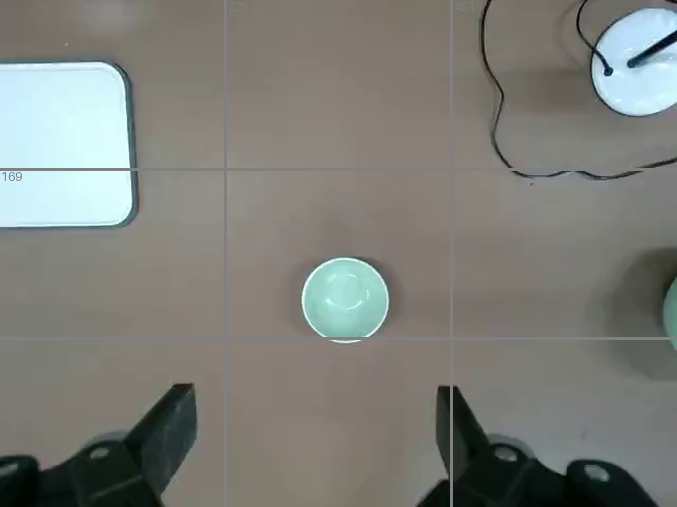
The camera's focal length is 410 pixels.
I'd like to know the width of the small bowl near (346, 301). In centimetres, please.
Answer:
12.5
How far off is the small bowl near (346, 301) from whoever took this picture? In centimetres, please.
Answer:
61.2
